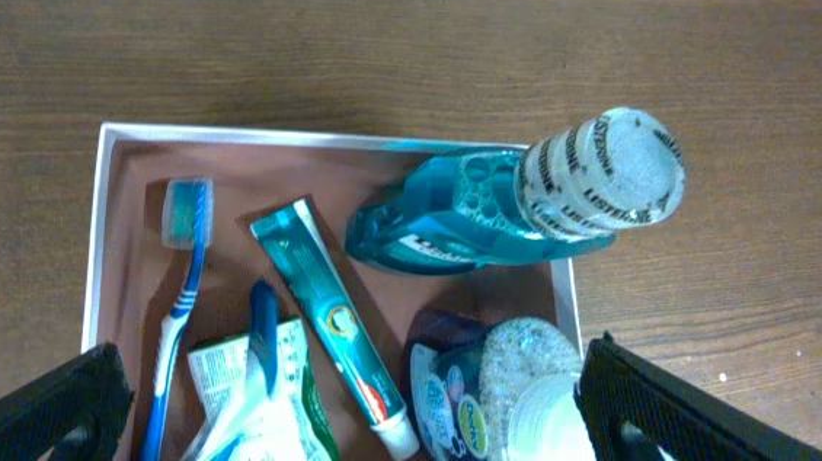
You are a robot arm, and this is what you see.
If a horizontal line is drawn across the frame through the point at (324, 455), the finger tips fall above it.
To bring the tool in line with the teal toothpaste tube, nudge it left.
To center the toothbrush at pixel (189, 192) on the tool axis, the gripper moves 0.088 m left and 0.033 m down.
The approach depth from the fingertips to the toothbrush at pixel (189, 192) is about 0.154 m.
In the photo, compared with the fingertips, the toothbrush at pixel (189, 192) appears higher.
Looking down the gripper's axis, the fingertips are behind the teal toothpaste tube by 0.153 m.
